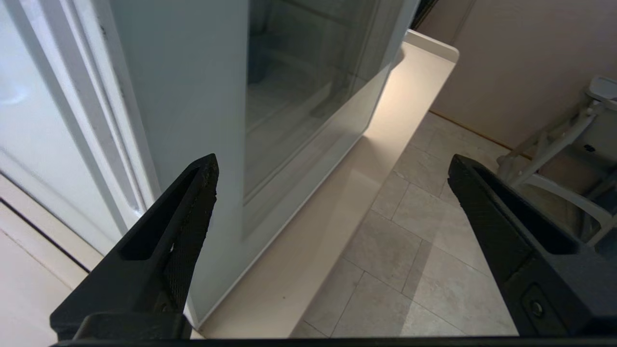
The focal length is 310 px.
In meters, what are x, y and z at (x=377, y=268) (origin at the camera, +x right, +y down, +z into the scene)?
(0.293, 0.383, 1.317)

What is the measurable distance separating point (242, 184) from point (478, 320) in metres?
1.395

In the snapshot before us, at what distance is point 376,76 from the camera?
1.295 ft

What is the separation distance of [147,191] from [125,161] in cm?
1.6

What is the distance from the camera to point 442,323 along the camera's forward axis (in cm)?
121.8

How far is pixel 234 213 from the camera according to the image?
231mm

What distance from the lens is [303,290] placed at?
0.333 meters

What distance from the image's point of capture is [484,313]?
128.2 centimetres

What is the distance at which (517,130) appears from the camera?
1839mm

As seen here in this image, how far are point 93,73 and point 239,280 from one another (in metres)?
0.271

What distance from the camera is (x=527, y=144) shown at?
169.0 centimetres

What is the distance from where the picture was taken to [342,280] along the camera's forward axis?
1251 millimetres

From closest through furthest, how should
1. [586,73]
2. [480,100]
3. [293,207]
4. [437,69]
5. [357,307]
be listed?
[293,207] < [437,69] < [357,307] < [586,73] < [480,100]

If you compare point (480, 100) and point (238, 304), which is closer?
point (238, 304)

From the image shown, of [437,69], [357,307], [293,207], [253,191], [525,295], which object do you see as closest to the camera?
[525,295]

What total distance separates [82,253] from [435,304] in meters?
1.294

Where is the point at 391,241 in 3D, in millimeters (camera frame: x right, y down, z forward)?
(380, 289, 1417)

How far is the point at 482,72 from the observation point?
1755 mm

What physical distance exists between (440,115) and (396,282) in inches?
50.79

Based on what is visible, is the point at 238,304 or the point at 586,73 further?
the point at 586,73

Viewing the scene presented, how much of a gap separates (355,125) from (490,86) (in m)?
1.725

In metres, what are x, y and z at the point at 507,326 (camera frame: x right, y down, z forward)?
(0.816, 0.606, 1.260)

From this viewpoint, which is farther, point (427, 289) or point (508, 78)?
point (508, 78)
